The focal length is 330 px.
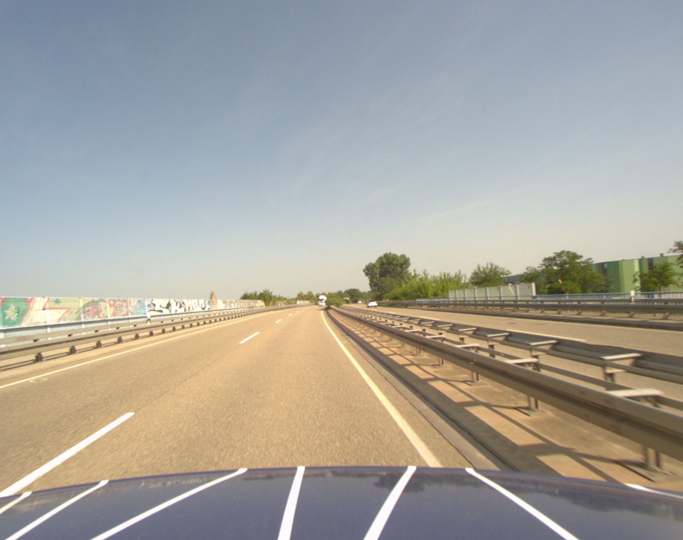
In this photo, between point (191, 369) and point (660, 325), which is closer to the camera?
point (191, 369)

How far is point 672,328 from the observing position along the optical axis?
42.8 ft

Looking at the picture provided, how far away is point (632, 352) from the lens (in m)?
9.47

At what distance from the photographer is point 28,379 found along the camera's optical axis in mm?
6753

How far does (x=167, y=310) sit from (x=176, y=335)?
8.02m

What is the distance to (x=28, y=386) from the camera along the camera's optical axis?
6200mm

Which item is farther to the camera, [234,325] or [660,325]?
[234,325]

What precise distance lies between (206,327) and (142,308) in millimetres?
4065

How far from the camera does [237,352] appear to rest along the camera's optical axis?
1031 centimetres

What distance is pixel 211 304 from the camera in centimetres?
3238

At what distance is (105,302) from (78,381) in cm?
1083

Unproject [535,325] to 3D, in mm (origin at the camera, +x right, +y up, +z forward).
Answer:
(9277, -2796, 17276)

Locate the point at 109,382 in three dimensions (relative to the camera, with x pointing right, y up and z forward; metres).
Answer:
(-5.17, -2.47, 6.45)

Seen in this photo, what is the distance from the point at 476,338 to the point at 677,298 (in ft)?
38.6

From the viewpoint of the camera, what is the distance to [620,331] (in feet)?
45.1

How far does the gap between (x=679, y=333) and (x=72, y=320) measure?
23.4 m

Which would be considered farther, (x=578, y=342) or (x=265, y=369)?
(x=578, y=342)

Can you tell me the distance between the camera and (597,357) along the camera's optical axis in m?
9.06

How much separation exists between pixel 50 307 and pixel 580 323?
77.3ft

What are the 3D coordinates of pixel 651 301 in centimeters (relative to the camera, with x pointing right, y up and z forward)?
(1209, -135, 1470)

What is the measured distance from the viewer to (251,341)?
13.2 meters

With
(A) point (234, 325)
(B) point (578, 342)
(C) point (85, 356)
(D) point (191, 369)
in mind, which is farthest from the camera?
(A) point (234, 325)

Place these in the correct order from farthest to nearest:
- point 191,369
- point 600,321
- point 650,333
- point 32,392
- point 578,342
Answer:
point 600,321 → point 650,333 → point 578,342 → point 191,369 → point 32,392
